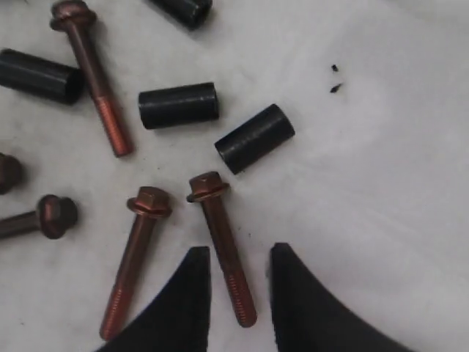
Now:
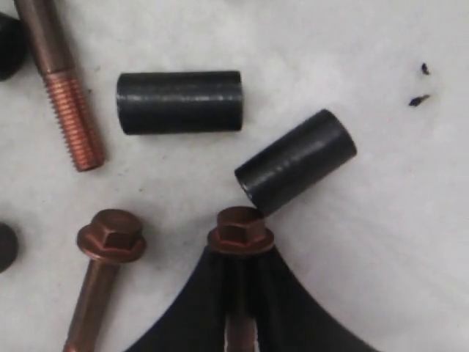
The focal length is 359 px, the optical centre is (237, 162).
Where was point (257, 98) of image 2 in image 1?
[228, 100]
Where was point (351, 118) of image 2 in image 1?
[292, 107]
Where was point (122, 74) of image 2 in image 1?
[140, 92]
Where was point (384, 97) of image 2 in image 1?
[312, 91]
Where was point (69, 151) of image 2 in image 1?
[110, 144]
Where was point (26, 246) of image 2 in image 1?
[82, 215]
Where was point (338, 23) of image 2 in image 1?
[273, 47]
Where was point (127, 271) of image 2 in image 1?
[153, 230]
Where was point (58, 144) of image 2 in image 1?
[103, 144]
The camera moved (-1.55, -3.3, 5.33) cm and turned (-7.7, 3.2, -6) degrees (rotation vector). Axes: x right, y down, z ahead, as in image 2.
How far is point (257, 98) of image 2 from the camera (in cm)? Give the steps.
In image 1: (228, 100)
Lens distortion: small
Without the rotation = (228, 100) rotated by (7.7, -3.2, 6) degrees = (217, 47)
Shift in y = 47 - 98 = -51 px
Pixels from centre = 47 - 162 = -115 px
Depth = (focal length * move down - pixels from centre * move ahead) / shift = (359 * (-3.3) - (-115) * 5.33) / (-51) = (-1184.7 - (-612.95)) / (-51) = -571.75 / (-51) = 11.2 cm
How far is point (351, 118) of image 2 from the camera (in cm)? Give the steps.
In image 1: (292, 107)
Lens distortion: small
Without the rotation = (292, 107) rotated by (7.7, -3.2, 6) degrees = (281, 62)
Shift in x = 281 - 351 = -70 px
Pixels from centre = 281 - 237 = 44 px
Depth = (focal length * move right - pixels from centre * move ahead) / shift = (359 * (-1.55) - 44 * 5.33) / (-70) = (-556.45 - 234.52) / (-70) = -790.97 / (-70) = 11.3 cm
